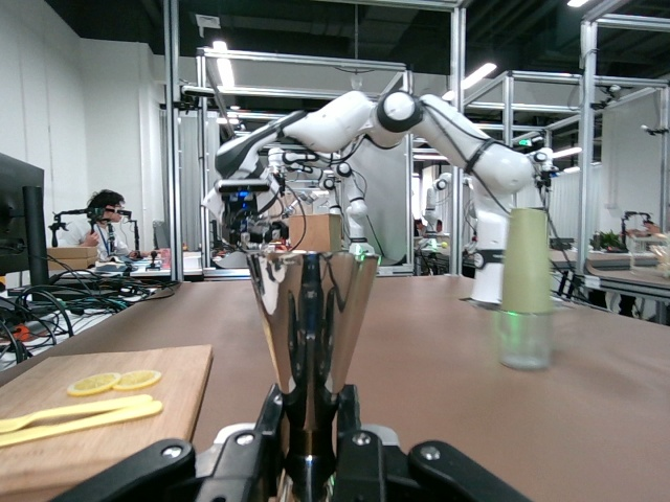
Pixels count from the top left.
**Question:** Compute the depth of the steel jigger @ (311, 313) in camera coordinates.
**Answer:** 11.0 centimeters

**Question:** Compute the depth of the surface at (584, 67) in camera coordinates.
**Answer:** 178.3 centimeters

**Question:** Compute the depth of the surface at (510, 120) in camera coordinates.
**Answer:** 236.3 centimeters

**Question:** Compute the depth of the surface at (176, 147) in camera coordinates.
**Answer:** 155.0 centimeters

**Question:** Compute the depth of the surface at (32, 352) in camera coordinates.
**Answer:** 69.6 centimeters

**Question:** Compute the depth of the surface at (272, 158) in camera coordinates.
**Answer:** 96.5 centimeters

